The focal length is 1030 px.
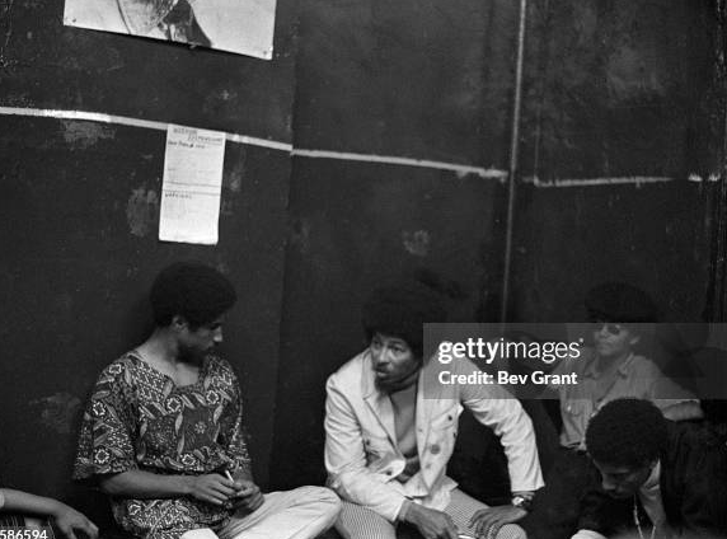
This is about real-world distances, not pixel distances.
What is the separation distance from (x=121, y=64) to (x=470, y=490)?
230 centimetres

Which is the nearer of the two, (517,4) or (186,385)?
(186,385)

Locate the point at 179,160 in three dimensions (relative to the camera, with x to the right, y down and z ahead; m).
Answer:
(-0.74, -0.44, 4.14)

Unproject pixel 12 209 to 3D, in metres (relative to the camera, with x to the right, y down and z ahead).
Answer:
(-1.31, -0.23, 3.83)

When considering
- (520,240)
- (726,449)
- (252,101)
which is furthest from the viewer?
(520,240)

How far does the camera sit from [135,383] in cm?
366

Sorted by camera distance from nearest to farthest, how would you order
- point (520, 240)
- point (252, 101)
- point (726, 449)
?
1. point (726, 449)
2. point (252, 101)
3. point (520, 240)

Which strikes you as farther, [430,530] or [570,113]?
[570,113]

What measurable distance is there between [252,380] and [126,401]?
2.64 feet

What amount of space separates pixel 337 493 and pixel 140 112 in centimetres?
170

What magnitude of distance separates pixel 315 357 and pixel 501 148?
1.43 metres

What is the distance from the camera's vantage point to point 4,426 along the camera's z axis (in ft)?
12.6

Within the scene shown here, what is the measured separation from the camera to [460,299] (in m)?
5.13

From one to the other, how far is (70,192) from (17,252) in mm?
302

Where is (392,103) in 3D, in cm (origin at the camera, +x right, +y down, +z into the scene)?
(14, -80, 498)

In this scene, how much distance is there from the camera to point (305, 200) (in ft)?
15.8

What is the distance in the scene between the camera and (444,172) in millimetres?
5088

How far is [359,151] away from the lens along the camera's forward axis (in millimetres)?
4915

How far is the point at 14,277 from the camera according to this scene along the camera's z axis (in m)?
3.85

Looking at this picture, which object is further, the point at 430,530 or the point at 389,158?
the point at 389,158

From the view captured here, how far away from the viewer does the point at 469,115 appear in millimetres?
5146

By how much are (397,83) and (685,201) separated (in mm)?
1515

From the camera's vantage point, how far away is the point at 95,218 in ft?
13.1
